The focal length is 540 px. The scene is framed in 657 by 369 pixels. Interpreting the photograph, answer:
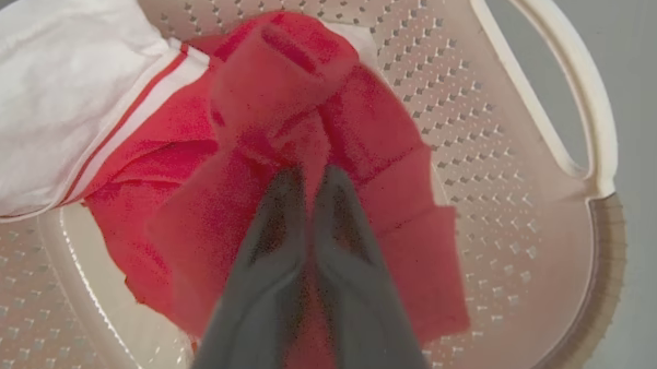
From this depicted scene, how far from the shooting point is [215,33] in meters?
0.291

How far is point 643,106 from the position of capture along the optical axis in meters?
0.399

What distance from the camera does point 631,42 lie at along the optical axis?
0.398 metres

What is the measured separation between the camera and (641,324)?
0.404 metres

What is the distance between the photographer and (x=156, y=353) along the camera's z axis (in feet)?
1.122

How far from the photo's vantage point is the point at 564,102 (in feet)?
1.253

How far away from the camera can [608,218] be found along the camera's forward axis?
0.793 feet
